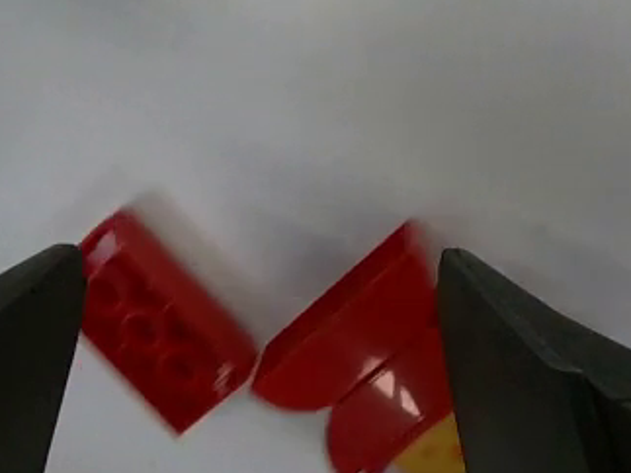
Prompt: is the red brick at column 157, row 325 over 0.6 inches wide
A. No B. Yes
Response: B.

